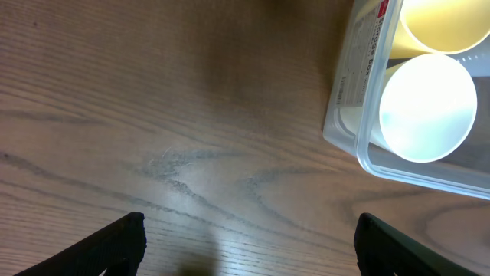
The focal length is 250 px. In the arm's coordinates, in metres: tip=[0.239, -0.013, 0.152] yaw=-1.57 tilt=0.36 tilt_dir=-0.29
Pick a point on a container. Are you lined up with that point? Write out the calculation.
Container: pixel (373, 27)
Going straight down, the gripper lands at: (229, 155)
Offset right in the picture ≈ 0.096 m
Offset up in the picture ≈ 0.104 m
Picture right, in the arm's axes = (cos(yaw), sin(yaw)) = (cos(-1.57), sin(-1.57)) = (0.001, -1.000)
Picture up, in the arm's axes = (-sin(yaw), cos(yaw)) = (1.000, 0.001)
Move = offset right × picture right + offset up × picture up = 0.096 × (0.001, -1.000) + 0.104 × (1.000, 0.001) = (0.104, -0.096) m
Goal = tip + move = (0.239, -0.013) + (0.104, -0.096) = (0.343, -0.109) m
Length of the move = √(0.104² + (-0.096)²) = 0.142 m
Lined up (within 0.02 m)? 0.142 ≥ 0.02, so no
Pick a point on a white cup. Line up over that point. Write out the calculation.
White cup: pixel (426, 113)
Going straight down, the gripper lands at: (229, 155)
Offset right in the picture ≈ 0.145 m
Offset up in the picture ≈ 0.045 m
Picture right, in the arm's axes = (cos(yaw), sin(yaw)) = (cos(-1.57), sin(-1.57)) = (0.001, -1.000)
Picture up, in the arm's axes = (-sin(yaw), cos(yaw)) = (1.000, 0.001)
Move = offset right × picture right + offset up × picture up = 0.145 × (0.001, -1.000) + 0.045 × (1.000, 0.001) = (0.045, -0.145) m
Goal = tip + move = (0.239, -0.013) + (0.045, -0.145) = (0.284, -0.158) m
Length of the move = √(0.045² + (-0.145)²) = 0.152 m
Lined up before the move (within 0.02 m)? 0.152 ≥ 0.02, so no
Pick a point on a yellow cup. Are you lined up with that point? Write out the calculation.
Yellow cup: pixel (442, 27)
Going straight down, the gripper lands at: (229, 155)
Offset right in the picture ≈ 0.164 m
Offset up in the picture ≈ 0.113 m
Picture right, in the arm's axes = (cos(yaw), sin(yaw)) = (cos(-1.57), sin(-1.57)) = (0.001, -1.000)
Picture up, in the arm's axes = (-sin(yaw), cos(yaw)) = (1.000, 0.001)
Move = offset right × picture right + offset up × picture up = 0.164 × (0.001, -1.000) + 0.113 × (1.000, 0.001) = (0.113, -0.164) m
Goal = tip + move = (0.239, -0.013) + (0.113, -0.164) = (0.352, -0.177) m
Length of the move = √(0.113² + (-0.164)²) = 0.199 m
Lined up (within 0.02 m)? 0.199 ≥ 0.02, so no
